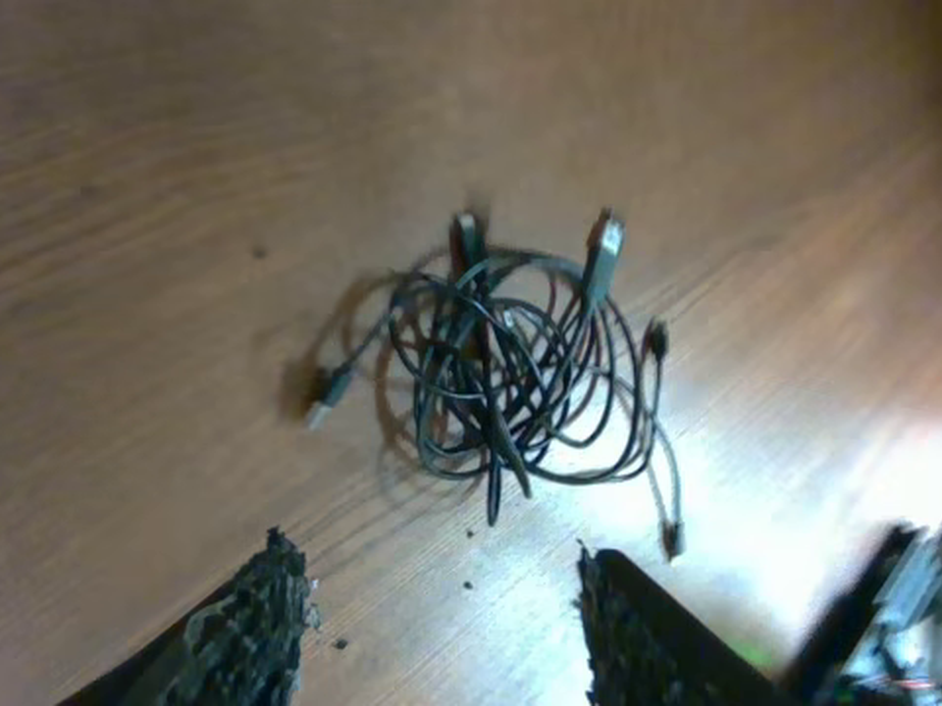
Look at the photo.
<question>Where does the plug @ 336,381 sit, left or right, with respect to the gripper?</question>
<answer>left</answer>
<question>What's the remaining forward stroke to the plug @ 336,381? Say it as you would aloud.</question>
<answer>eighteen centimetres</answer>
